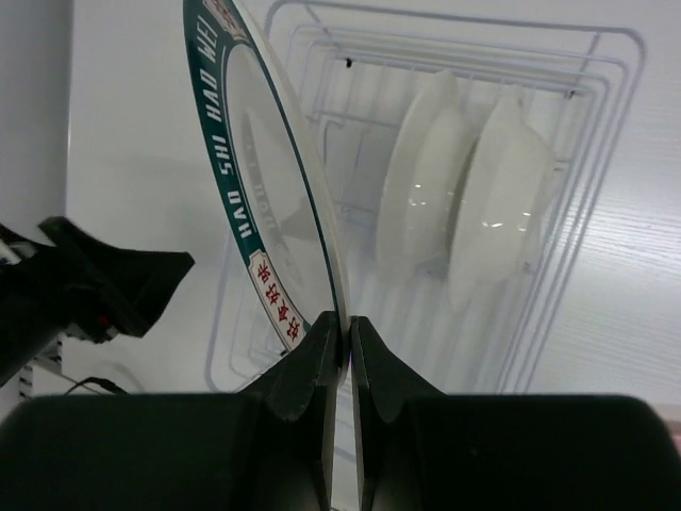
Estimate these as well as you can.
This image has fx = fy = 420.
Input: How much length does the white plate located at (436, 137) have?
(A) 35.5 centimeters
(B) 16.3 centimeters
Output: B
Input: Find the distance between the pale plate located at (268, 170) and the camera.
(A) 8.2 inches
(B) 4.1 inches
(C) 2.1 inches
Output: A
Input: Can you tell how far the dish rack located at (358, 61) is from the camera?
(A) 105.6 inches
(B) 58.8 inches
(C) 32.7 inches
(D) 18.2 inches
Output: D
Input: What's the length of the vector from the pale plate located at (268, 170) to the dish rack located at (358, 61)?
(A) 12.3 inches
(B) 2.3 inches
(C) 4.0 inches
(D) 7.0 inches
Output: A
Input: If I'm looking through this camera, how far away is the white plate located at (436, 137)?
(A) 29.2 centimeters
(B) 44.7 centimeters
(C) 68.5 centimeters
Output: A
